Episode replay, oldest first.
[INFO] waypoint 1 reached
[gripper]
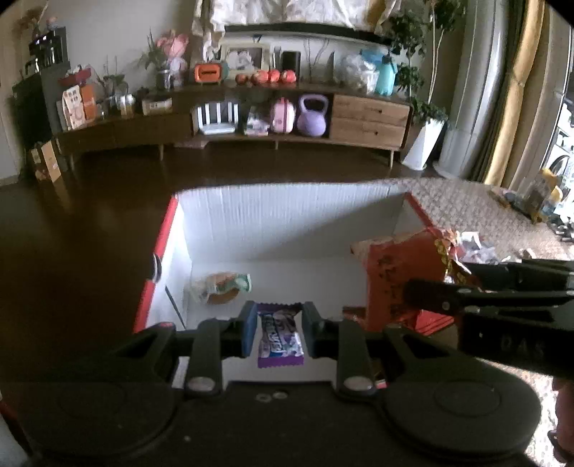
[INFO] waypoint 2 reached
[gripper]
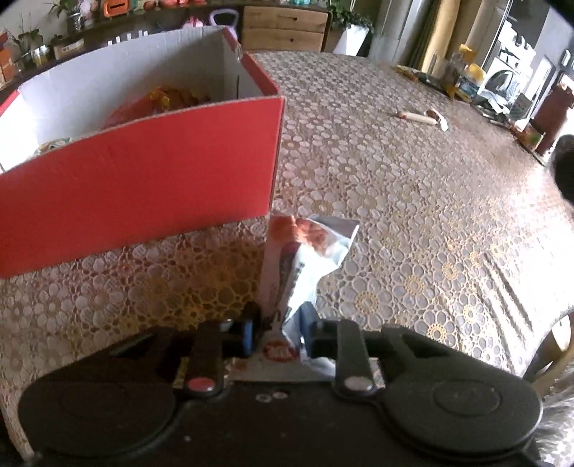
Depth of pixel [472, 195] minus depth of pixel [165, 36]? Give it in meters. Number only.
0.07
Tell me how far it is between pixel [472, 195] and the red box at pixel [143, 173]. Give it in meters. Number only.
0.37
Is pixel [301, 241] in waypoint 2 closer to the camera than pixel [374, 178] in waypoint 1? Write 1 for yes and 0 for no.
1
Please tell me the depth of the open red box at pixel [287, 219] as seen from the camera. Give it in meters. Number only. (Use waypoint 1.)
0.32
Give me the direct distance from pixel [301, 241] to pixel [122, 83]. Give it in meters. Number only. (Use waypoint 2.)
0.29
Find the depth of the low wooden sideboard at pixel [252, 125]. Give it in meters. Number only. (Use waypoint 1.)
1.52
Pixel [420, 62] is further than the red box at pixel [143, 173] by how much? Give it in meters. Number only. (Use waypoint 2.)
1.14
